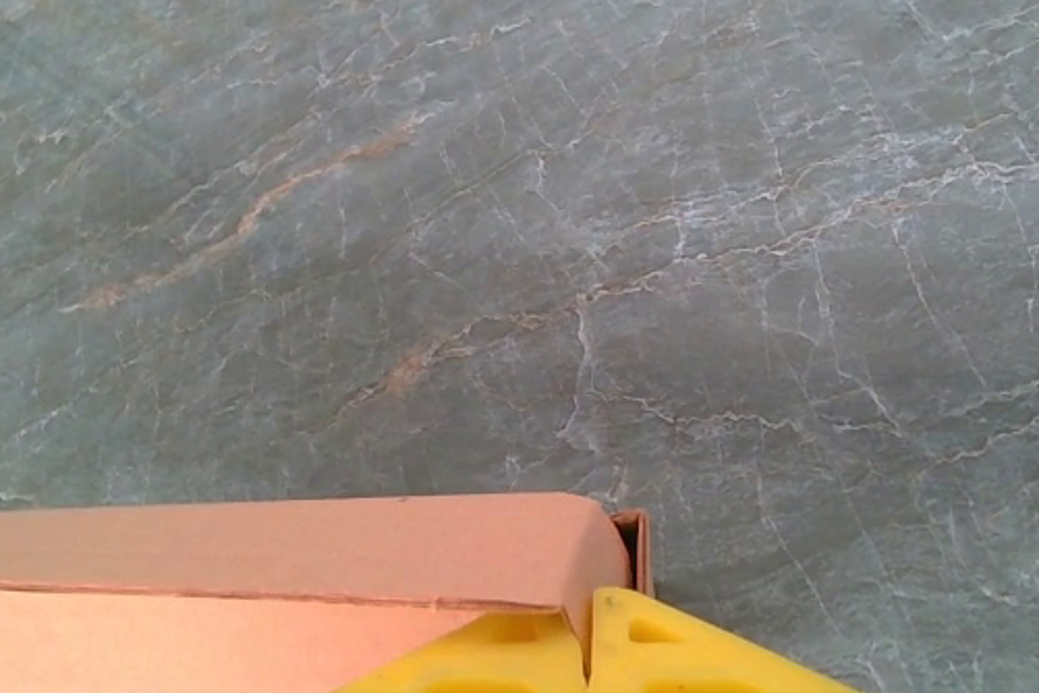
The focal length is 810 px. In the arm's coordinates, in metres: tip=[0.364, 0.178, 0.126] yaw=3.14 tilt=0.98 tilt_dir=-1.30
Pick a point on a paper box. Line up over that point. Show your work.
Paper box: at (119, 654)
Where the gripper would land: (783, 685)
Error right in the image ≈ -0.056 m
Error up in the image ≈ -0.002 m
Image right, in the arm's axes = (cos(yaw), sin(yaw)) = (cos(3.14), sin(3.14)) = (-1.000, 0.002)
Image up, in the arm's axes = (-sin(yaw), cos(yaw)) = (-0.002, -1.000)
Move = error right · image right + error up · image up = -0.056 · (-1.000, 0.002) + (-0.002) · (-0.002, -1.000) = (0.056, 0.002) m
Target = tip + move = (0.364, 0.178) + (0.056, 0.002) = (0.420, 0.180) m
Distance to move = √(0.056² + 0.002²) = 0.056 m
Lined up to begin with (within 0.02 m)? 0.056 ≥ 0.02, so no
